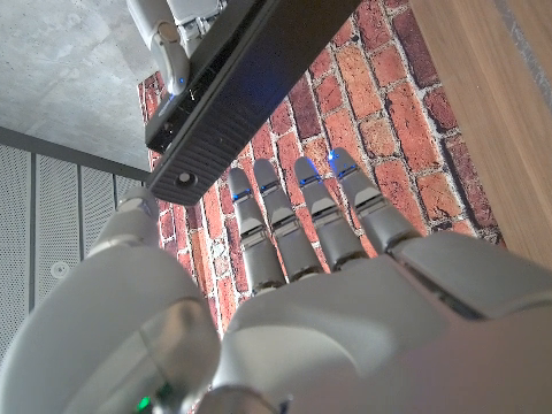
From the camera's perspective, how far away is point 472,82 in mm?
427

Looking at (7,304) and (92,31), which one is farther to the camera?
(7,304)

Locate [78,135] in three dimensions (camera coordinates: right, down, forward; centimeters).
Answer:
(-98.2, -32.8, 121.7)

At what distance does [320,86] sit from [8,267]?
130.9 cm

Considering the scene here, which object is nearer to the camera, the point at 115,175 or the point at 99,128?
the point at 99,128

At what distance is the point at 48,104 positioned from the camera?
1.011 meters

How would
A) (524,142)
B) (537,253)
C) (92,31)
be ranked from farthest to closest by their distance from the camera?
(92,31), (537,253), (524,142)

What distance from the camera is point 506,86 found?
1.124 ft

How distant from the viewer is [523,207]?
1.261 ft

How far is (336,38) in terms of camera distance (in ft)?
2.209

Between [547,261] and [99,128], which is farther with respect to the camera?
[99,128]

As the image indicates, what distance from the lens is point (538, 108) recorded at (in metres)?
0.299

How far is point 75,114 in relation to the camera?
1.092 m

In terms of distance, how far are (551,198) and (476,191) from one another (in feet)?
0.661

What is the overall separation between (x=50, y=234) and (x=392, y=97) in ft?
4.672

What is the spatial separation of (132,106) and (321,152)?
3.194 feet

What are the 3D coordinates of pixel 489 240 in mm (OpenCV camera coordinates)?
(385, 57, 491)

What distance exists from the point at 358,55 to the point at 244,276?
58.0 cm

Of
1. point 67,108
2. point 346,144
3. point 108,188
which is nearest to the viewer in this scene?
point 346,144

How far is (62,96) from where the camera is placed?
3.261ft

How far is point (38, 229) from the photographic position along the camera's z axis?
106.8 cm

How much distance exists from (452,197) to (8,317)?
1.476 metres

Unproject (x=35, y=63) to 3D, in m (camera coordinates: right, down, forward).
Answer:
(-0.842, -0.459, 0.850)
